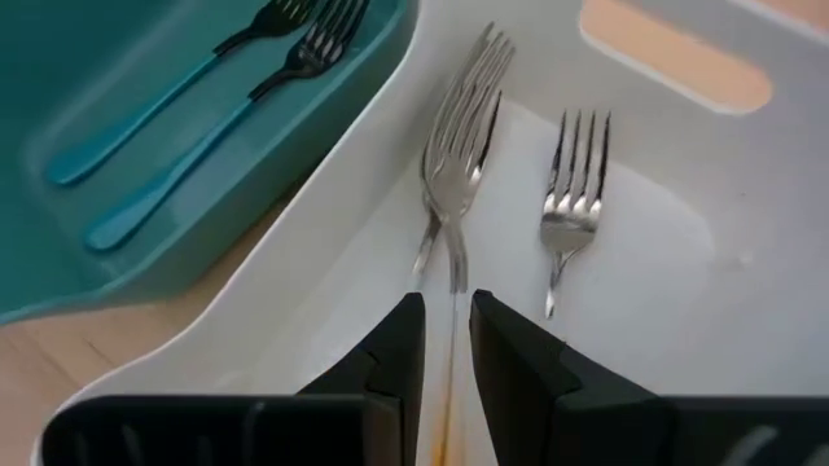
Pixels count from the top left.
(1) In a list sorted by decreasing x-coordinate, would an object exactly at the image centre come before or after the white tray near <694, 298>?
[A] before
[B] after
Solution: B
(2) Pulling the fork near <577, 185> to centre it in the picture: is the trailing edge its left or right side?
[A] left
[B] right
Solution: B
